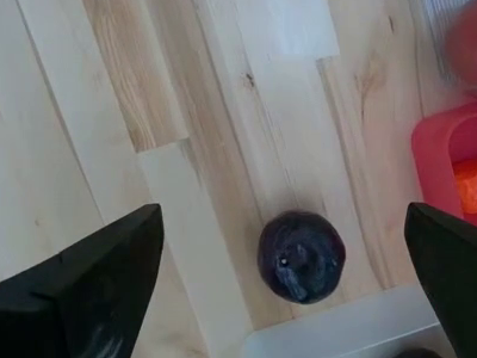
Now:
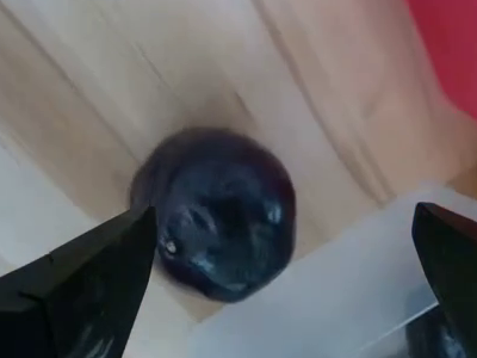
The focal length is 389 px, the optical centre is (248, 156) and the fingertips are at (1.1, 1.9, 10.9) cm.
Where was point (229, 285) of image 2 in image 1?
[299, 293]
